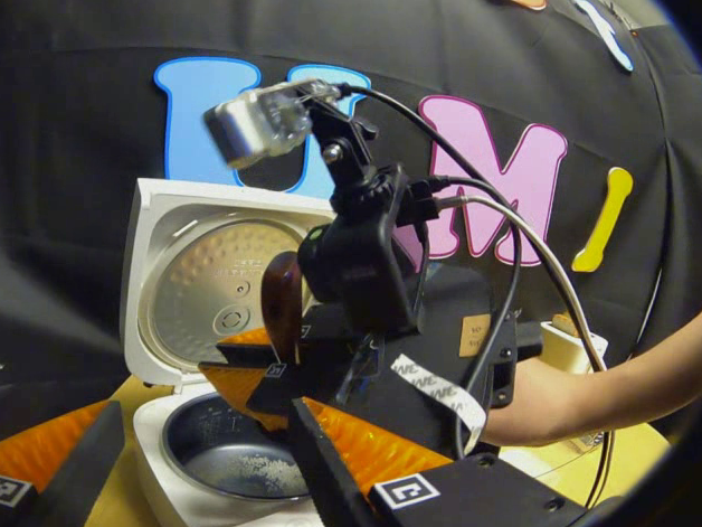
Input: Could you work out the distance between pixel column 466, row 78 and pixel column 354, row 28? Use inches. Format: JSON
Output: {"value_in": 8.4}
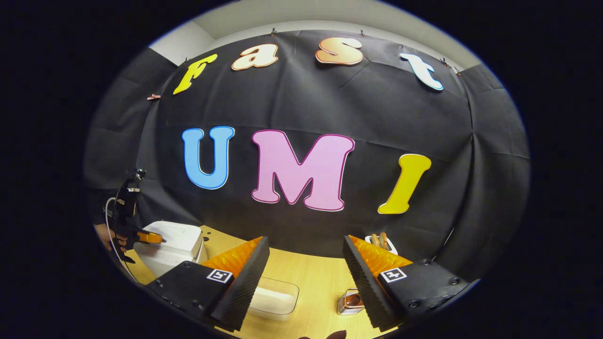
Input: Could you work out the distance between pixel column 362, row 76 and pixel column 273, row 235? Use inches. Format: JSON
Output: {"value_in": 34.4}
